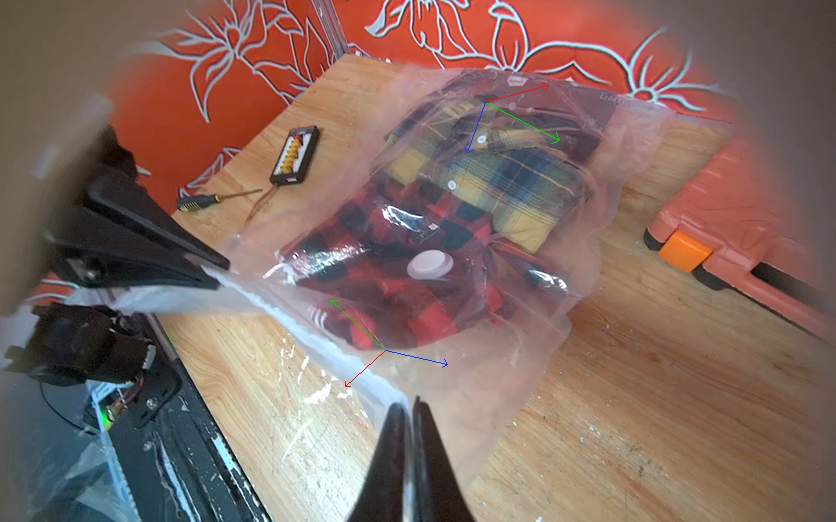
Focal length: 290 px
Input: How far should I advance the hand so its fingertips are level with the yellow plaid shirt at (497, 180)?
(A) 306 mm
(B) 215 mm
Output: (A) 306 mm
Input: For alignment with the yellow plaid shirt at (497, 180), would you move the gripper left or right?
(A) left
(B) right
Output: (B) right
